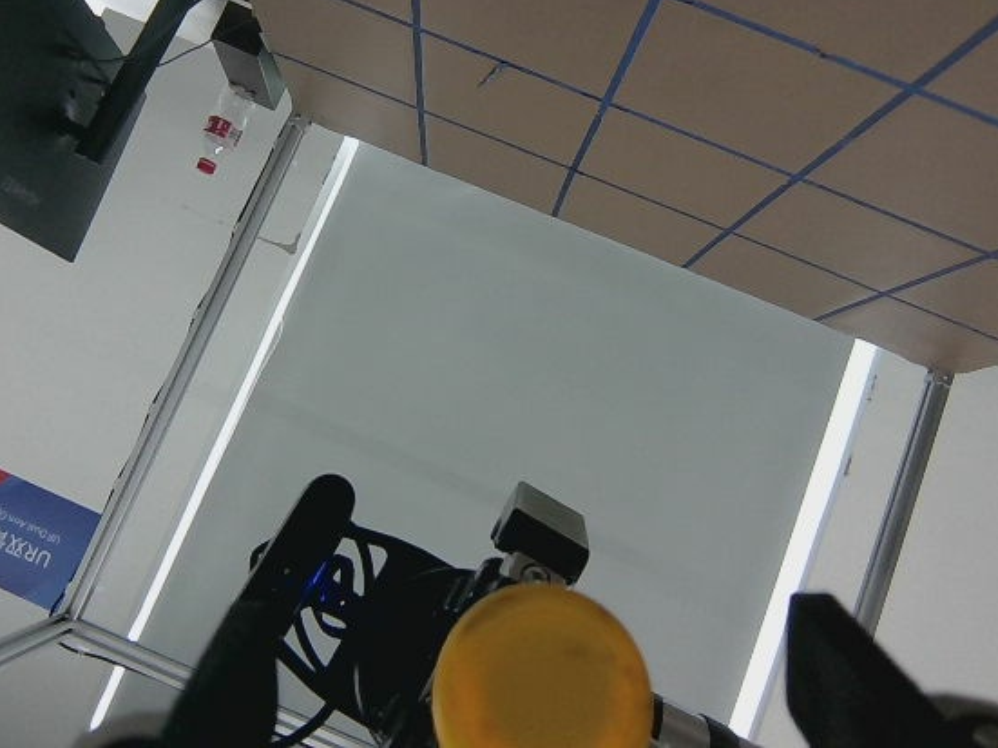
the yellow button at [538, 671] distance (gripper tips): 1.1 cm.
